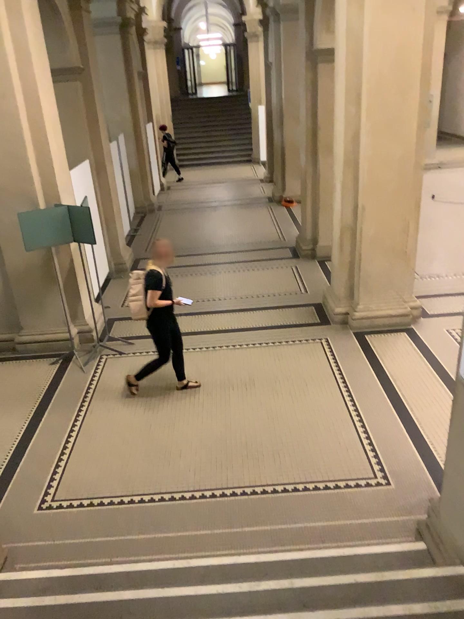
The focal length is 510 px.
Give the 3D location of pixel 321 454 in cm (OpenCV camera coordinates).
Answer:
(76, 127, 431)

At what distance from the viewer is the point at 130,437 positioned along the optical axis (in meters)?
4.66

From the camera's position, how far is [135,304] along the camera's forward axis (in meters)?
4.80

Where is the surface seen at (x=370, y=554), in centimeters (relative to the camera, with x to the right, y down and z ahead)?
(87, 157, 322)

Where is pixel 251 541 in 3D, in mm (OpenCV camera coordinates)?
(138, 1622, 3490)

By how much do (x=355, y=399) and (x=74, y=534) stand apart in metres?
2.76

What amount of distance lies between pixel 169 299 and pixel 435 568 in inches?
118

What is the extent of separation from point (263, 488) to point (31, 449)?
2.12 meters

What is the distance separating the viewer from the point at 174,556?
335 cm

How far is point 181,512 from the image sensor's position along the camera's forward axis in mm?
3840

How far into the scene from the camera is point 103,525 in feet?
12.4

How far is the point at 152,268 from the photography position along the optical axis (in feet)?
15.7

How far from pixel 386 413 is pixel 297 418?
826mm

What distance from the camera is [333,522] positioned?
3.65 meters

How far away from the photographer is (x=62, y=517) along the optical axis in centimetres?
385

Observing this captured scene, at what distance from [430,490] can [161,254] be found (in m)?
3.00

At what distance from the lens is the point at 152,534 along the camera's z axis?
3648 mm
